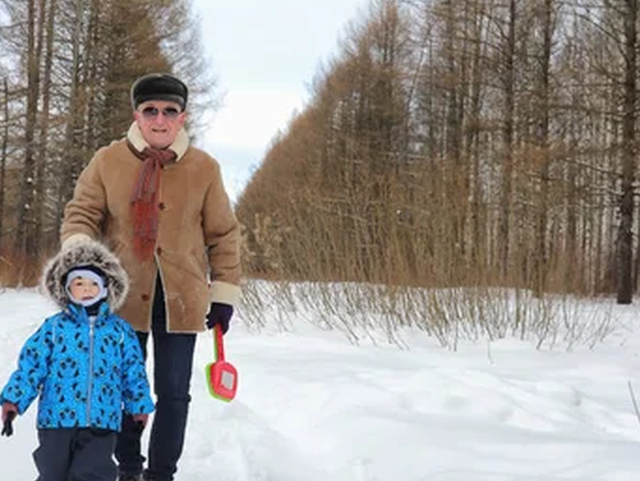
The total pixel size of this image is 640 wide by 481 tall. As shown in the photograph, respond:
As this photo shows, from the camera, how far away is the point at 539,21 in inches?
776

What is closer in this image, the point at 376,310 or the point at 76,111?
the point at 376,310

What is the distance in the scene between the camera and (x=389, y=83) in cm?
2704

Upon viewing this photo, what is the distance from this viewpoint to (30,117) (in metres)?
15.3

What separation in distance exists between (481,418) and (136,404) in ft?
7.53

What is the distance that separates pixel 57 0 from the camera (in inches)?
679

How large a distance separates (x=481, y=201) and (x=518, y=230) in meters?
0.45

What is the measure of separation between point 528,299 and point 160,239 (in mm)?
5042

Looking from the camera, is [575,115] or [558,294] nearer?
[558,294]

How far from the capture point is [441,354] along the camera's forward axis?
665 centimetres

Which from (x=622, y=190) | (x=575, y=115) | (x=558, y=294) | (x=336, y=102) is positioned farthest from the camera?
(x=336, y=102)

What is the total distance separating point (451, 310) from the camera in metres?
7.39

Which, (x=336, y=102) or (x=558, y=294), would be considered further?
(x=336, y=102)

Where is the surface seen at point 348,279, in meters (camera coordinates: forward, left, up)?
(7.78, -0.29, -0.42)

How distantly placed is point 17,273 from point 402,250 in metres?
10.0

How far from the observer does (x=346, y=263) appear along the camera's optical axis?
25.4 ft

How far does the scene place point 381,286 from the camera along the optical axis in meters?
7.63

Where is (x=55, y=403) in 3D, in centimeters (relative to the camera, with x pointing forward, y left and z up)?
(253, 97, -59)

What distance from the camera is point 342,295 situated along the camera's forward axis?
321 inches

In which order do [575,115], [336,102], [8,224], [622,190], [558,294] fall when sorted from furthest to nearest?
1. [336,102]
2. [8,224]
3. [575,115]
4. [622,190]
5. [558,294]

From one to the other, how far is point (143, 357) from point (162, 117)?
3.29ft

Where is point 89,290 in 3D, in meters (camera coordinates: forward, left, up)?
(2.62, 0.87, -0.19)

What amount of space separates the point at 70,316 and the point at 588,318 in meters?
7.20
